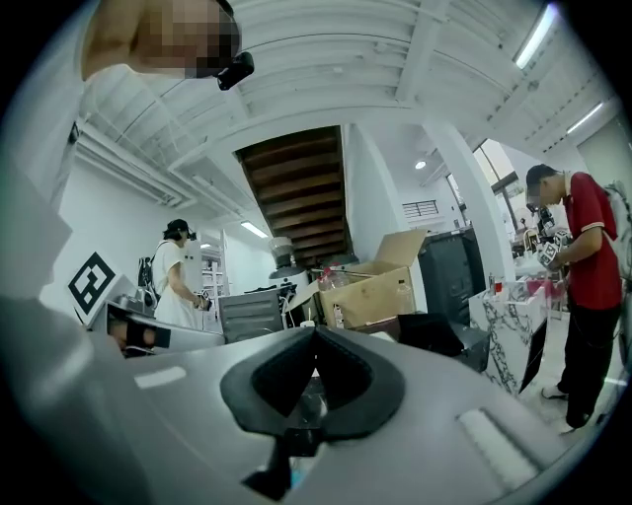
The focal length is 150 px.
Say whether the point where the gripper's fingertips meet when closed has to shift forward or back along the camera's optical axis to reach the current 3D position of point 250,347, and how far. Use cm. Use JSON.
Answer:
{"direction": "back", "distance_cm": 3.7}

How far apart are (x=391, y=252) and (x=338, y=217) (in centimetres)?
146.1

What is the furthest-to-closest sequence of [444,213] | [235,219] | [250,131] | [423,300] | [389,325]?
[444,213], [235,219], [250,131], [423,300], [389,325]

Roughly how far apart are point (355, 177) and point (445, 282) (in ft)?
5.27

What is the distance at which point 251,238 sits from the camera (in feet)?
12.76

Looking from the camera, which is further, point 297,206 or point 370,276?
point 297,206

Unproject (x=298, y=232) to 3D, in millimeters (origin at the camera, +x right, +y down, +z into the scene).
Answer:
(-287, -350, 2537)

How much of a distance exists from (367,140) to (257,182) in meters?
1.42

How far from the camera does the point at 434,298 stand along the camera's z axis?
106.2 centimetres

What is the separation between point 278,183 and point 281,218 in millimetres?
570

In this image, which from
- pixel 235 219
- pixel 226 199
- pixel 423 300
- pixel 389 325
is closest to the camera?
pixel 389 325

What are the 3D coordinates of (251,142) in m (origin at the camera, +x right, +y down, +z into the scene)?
(-0.671, -1.157, 1.287)

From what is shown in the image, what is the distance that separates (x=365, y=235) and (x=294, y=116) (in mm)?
1597

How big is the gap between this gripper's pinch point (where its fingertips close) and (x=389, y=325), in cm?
79.8

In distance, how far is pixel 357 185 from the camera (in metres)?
1.81

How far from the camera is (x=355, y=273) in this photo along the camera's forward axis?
116.4 cm

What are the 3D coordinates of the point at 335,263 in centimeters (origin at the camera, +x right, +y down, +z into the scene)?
(24.8, 14.1, 185.5)

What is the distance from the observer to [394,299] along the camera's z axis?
0.78 metres

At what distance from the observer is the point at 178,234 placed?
1.03 m

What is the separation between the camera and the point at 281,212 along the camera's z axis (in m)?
2.17

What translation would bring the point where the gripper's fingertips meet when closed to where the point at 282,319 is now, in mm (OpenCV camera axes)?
(-215, 401, 852)

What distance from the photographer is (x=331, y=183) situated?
6.395ft

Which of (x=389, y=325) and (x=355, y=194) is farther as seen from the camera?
(x=355, y=194)

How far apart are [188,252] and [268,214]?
4.815ft

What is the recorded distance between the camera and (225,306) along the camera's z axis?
1.00 metres

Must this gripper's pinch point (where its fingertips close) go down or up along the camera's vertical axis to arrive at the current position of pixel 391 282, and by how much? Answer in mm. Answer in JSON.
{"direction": "down", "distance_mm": 116}

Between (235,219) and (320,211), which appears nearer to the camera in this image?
(320,211)
